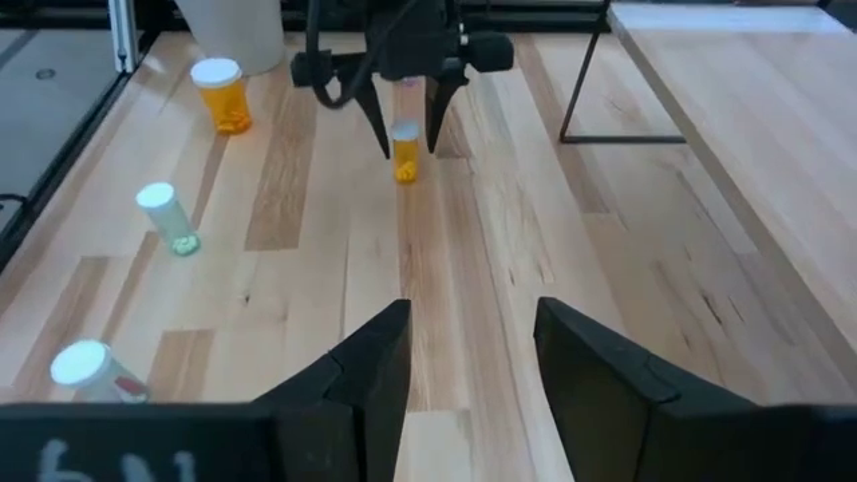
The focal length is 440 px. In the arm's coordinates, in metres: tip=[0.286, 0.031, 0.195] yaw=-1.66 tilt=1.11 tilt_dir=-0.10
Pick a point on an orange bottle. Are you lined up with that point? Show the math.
Orange bottle: pixel (405, 151)
Going straight down, the gripper lands: below the image
Error right in the image ≈ -0.037 m
Error up in the image ≈ 0.279 m
Image right, in the arm's axes = (cos(yaw), sin(yaw)) = (cos(-1.66), sin(-1.66)) = (-0.089, -0.996)
Image up, in the arm's axes = (-sin(yaw), cos(yaw)) = (0.996, -0.089)
Move = error right × image right + error up × image up = -0.037 × (-0.089, -0.996) + 0.279 × (0.996, -0.089) = (0.281, 0.012) m
New position = tip + move = (0.286, 0.031) + (0.281, 0.012) = (0.567, 0.043) m
Distance to move = √(0.281² + 0.012²) = 0.281 m
Lined up (within 0.02 m)? 0.281 ≥ 0.02, so no
